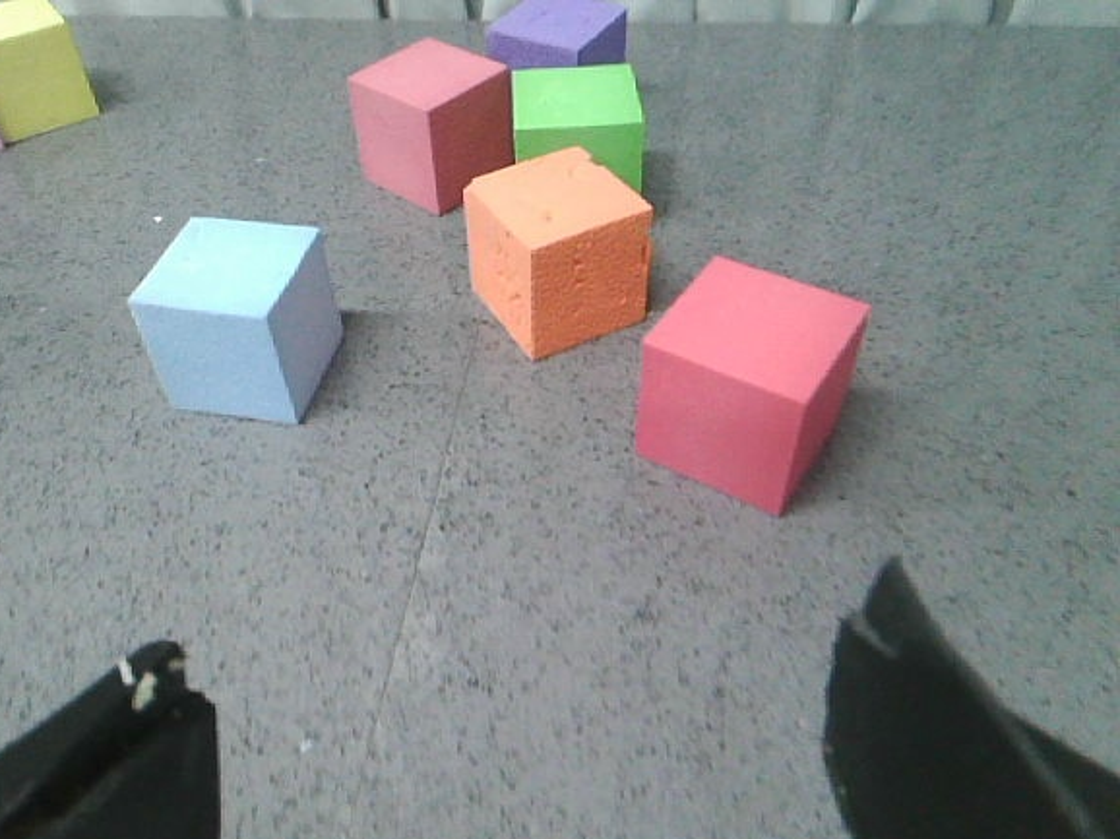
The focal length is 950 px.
how wide the smoother blue block at (235, 310) is?
Options: 92 millimetres | 54 millimetres
92 millimetres
Which lies at a shorter distance from the camera: the smoother blue block at (235, 310) or the purple cube at (541, 33)?
Options: the purple cube | the smoother blue block
the smoother blue block
